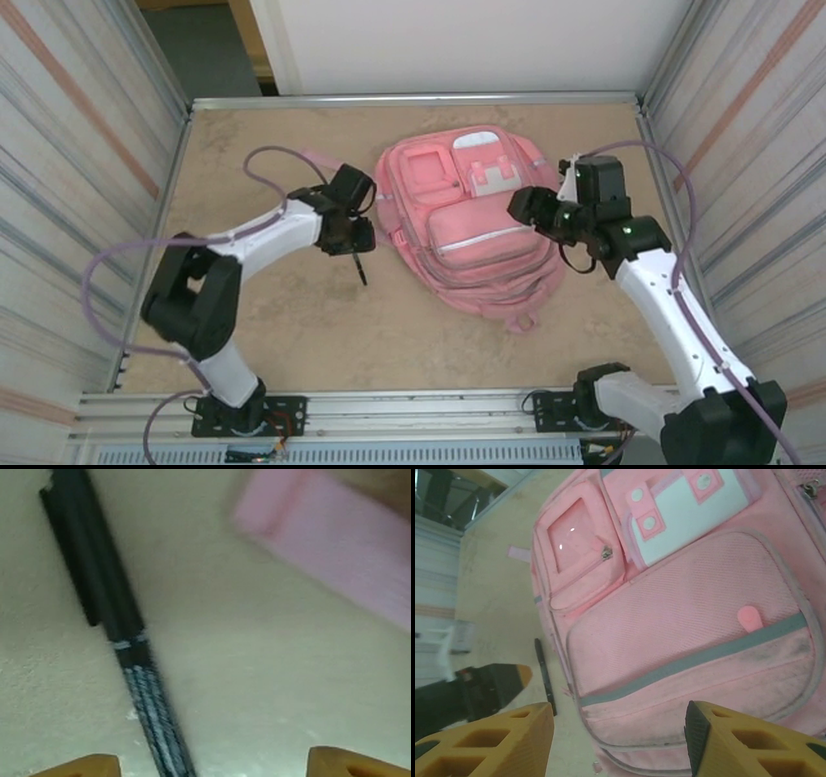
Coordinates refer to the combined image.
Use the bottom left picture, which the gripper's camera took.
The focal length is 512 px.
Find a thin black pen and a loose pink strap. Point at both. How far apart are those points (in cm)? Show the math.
Thin black pen: at (107, 578), depth: about 12.2 cm
Loose pink strap: at (354, 545), depth: about 13.8 cm
Gap across the image: about 6.4 cm
Depth gap = 13.8 - 12.2 = 1.6 cm
Distance = sqrt(gap across the image^2 + depth gap^2) = sqrt(6.4^2 + 1.6^2) = 6.6 cm
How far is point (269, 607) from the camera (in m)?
0.14
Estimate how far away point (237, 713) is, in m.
0.14
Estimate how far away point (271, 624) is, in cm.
13.8
